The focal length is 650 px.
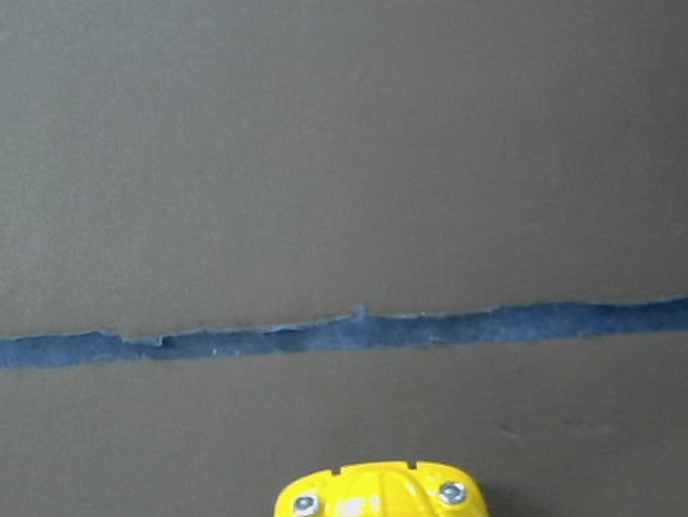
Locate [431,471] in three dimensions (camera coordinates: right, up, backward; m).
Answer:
(0.020, -0.048, -0.148)

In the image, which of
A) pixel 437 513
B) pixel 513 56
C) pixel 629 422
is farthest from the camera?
pixel 513 56

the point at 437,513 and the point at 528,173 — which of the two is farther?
the point at 528,173

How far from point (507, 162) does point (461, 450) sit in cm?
8.1

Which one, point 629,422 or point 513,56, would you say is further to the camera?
point 513,56

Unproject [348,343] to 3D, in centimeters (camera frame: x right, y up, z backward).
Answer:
(0.1, -2.3, -17.9)

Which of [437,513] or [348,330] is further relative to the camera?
[348,330]

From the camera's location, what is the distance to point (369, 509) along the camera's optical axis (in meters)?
0.139

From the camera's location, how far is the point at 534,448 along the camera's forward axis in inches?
6.76

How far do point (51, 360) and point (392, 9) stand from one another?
0.471 ft

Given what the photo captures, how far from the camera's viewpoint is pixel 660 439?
0.561 ft

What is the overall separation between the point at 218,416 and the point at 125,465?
0.090ft

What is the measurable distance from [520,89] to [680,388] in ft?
0.307

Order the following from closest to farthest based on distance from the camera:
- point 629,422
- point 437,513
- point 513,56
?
point 437,513
point 629,422
point 513,56

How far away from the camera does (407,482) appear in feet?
0.470

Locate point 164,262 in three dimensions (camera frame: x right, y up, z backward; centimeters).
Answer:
(-5.1, -0.1, -18.6)

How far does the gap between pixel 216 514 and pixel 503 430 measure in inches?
3.06

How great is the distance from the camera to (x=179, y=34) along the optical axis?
201 millimetres

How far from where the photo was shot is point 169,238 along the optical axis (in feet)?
0.615

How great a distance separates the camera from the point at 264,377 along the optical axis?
0.585 feet

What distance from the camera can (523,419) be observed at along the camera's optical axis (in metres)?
0.173

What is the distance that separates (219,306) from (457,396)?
0.227 feet

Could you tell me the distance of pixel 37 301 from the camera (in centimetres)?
18.5
